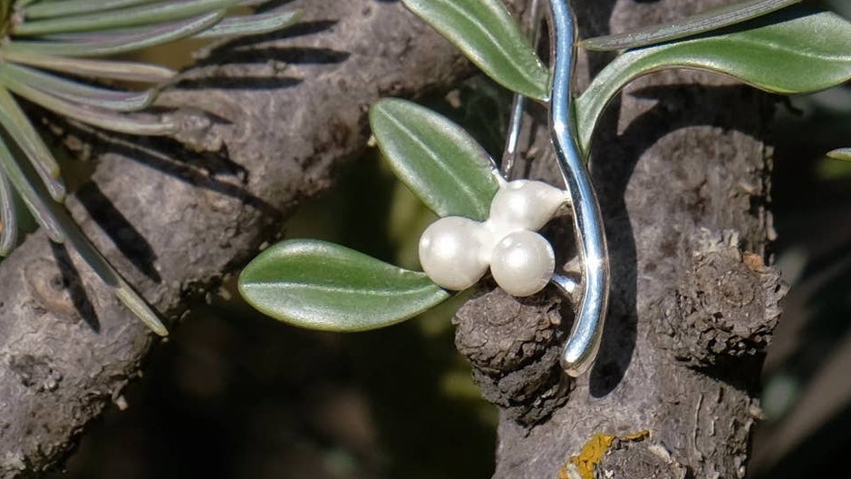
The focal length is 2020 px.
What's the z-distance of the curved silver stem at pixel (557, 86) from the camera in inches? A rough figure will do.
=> 7 inches.
